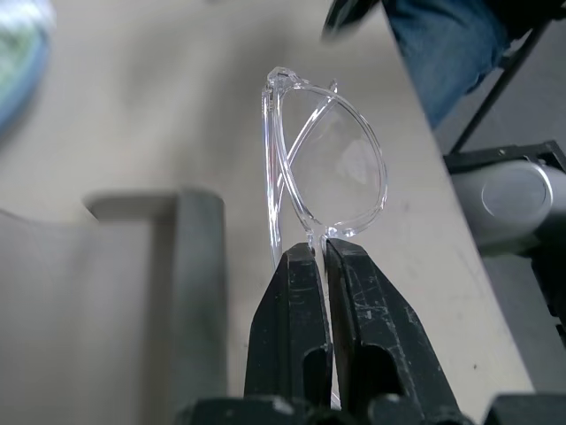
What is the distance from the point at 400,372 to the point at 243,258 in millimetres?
104

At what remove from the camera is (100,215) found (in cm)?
15.9

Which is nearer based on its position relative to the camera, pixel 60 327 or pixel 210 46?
pixel 60 327

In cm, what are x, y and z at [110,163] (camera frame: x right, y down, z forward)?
(-8.4, -2.5, 17.1)

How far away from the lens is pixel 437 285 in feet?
0.542

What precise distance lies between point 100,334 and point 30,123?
115mm

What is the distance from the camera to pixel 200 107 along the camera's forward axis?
19.0 cm

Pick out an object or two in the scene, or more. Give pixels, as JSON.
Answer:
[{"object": "glasses", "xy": [332, 163]}]

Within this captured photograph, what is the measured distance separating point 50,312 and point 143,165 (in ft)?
0.250

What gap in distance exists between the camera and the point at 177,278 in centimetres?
13.2

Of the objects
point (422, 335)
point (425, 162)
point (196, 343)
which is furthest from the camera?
point (425, 162)

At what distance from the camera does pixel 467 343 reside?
15.5cm

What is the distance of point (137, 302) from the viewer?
0.477 feet

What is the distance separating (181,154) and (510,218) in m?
0.305

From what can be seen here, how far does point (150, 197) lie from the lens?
16.4 centimetres

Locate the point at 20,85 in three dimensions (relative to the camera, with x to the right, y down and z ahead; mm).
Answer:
(-134, -66, 177)

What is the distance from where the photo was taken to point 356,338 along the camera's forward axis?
0.206 ft
